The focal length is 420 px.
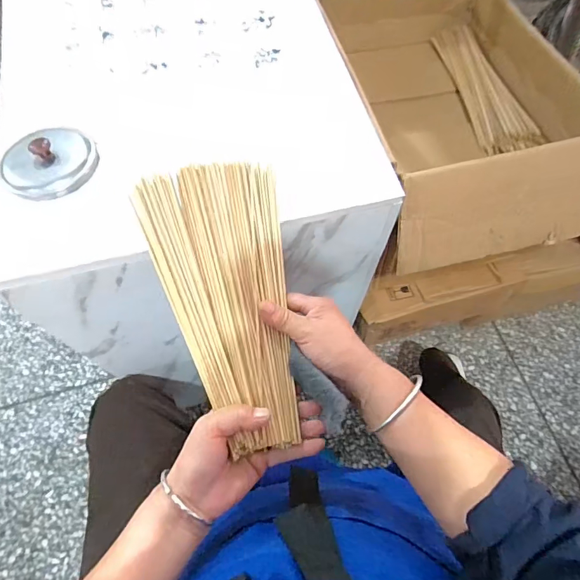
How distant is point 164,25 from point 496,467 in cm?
67.3

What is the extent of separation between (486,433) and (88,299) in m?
0.57

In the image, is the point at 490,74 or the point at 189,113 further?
the point at 490,74

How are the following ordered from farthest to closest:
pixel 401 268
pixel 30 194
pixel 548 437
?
pixel 548 437
pixel 401 268
pixel 30 194

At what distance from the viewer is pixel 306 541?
0.33m

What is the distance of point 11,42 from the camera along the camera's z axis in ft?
1.95

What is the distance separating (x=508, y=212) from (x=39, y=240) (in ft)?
1.93

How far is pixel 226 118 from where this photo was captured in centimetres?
53.8

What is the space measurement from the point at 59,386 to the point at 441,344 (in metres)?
1.01

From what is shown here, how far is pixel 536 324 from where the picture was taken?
1.16m

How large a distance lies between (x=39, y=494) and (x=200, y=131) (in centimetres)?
94.3

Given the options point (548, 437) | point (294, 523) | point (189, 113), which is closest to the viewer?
point (294, 523)

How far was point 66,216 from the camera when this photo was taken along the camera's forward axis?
0.49 metres

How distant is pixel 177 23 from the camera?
59.8 cm

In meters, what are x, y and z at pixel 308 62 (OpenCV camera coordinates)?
(0.025, -0.304, 0.561)

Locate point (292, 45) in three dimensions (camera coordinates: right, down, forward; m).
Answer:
(0.003, -0.334, 0.573)

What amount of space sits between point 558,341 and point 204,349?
3.633ft

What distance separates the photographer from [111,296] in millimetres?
493

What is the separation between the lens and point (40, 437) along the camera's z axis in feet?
3.39

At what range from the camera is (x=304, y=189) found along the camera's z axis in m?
0.49

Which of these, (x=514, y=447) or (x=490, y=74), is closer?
(x=490, y=74)

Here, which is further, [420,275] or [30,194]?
[420,275]

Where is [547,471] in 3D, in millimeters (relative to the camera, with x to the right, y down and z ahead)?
(612, 433, 999)
